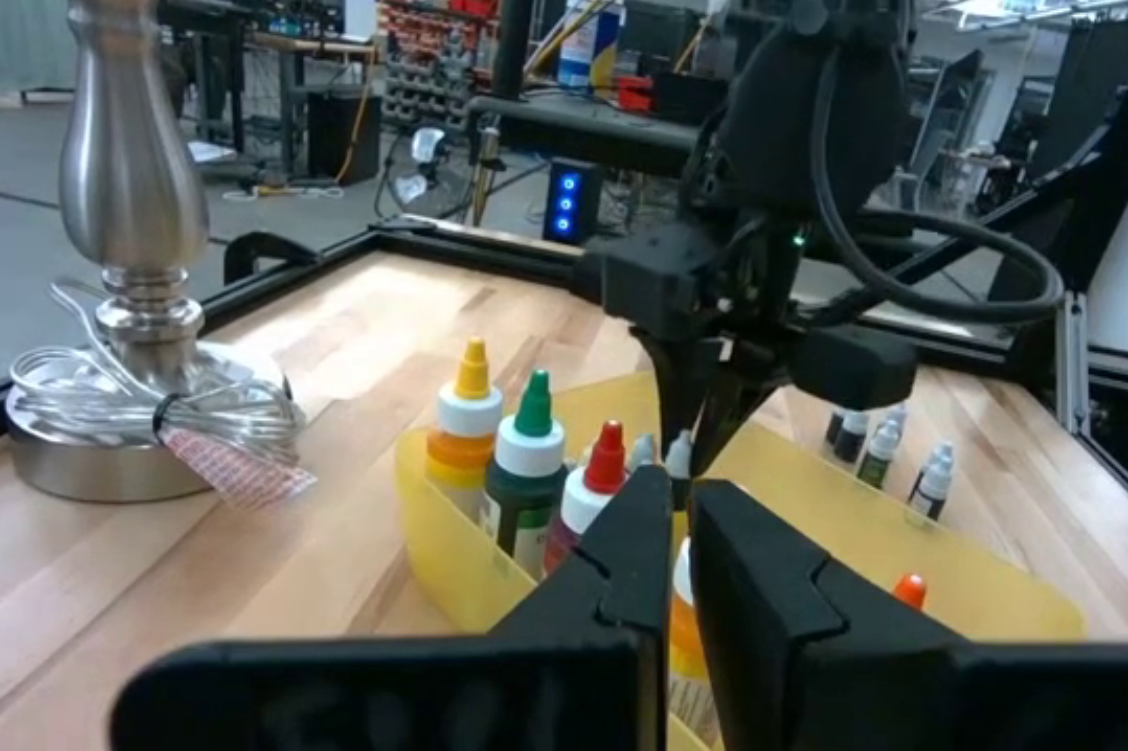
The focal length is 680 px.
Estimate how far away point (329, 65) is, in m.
3.71
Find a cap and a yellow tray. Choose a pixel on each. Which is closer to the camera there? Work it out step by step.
Cap: pixel (603, 461), depth ≈ 24.8 cm
Yellow tray: pixel (988, 601), depth ≈ 31.3 cm
Comparison: 24.8 < 31.3
Answer: cap
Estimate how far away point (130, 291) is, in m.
0.34
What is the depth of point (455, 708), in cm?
3.5
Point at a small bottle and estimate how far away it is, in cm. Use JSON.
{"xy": [691, 689], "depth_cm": 24.9}
